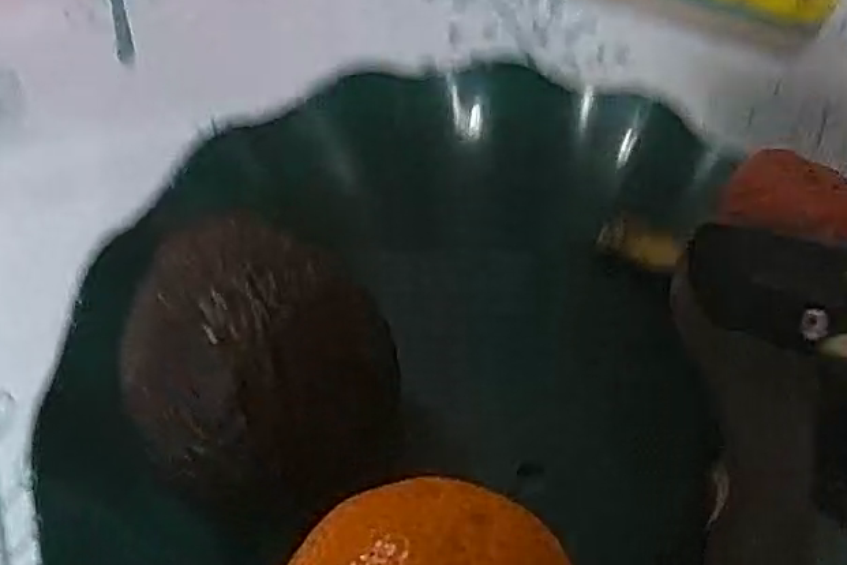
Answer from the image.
the avocado at [261, 371] width, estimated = 0.057 m.
depth of the avocado at [261, 371] = 0.158 m.
